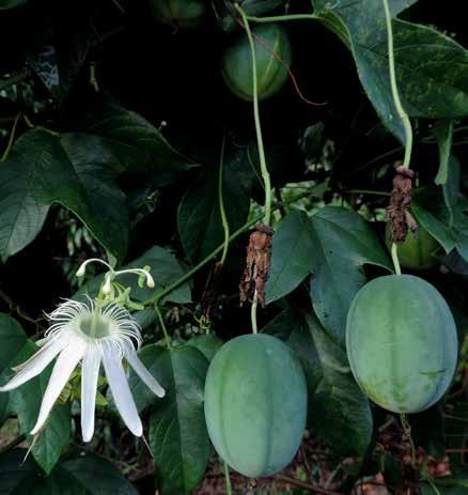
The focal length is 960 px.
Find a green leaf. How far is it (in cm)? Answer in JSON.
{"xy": [327, 385], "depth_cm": 50.5}
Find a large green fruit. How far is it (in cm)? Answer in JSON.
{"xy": [255, 404], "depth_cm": 38.7}
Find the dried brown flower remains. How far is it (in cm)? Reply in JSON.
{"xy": [256, 264], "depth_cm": 38.9}
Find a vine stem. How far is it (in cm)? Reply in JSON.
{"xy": [261, 149], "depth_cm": 41.9}
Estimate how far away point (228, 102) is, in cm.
56.5
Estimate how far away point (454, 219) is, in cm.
51.3
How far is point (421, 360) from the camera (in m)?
0.384
